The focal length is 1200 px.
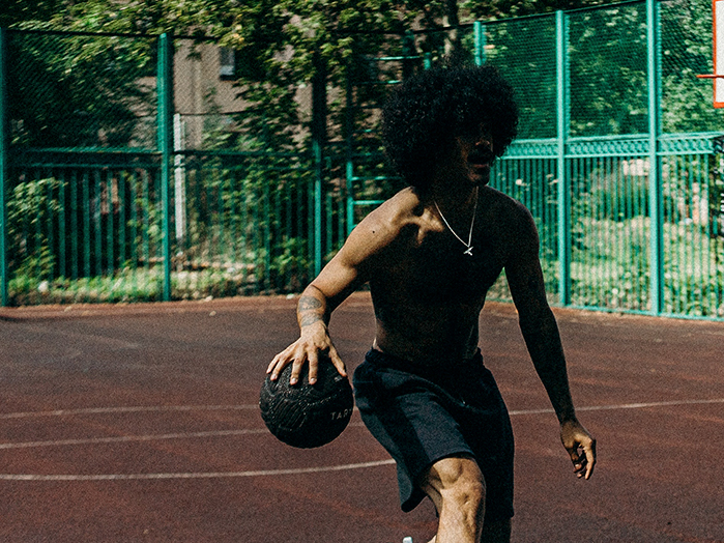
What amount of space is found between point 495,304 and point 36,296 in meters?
6.06

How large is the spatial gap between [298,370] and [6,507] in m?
2.81

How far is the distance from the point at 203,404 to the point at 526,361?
3351 mm

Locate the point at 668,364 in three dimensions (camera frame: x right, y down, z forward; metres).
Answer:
(2.63, 0.80, 10.44)

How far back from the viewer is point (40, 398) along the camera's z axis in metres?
8.74

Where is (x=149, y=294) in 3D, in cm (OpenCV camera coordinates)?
(-287, 32, 1615)

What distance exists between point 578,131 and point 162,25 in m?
6.88

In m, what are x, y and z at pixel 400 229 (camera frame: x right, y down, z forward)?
(0.12, -0.13, 3.76)

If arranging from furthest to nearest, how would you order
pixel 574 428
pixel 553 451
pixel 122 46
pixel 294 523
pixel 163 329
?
1. pixel 122 46
2. pixel 163 329
3. pixel 553 451
4. pixel 294 523
5. pixel 574 428

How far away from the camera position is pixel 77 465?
21.2 feet

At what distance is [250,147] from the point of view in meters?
16.6

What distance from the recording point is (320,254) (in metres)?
16.9

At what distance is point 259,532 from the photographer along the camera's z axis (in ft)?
17.0

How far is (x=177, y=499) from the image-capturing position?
18.8ft

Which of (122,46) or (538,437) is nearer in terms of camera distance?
(538,437)

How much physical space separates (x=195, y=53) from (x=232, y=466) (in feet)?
36.9

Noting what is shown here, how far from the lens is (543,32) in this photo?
592 inches

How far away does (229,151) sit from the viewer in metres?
16.4

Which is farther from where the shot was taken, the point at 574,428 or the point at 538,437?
the point at 538,437

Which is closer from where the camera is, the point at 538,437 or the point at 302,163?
the point at 538,437

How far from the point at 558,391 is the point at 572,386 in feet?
17.4

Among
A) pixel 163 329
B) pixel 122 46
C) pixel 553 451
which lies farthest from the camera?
pixel 122 46

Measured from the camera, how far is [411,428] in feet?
12.0
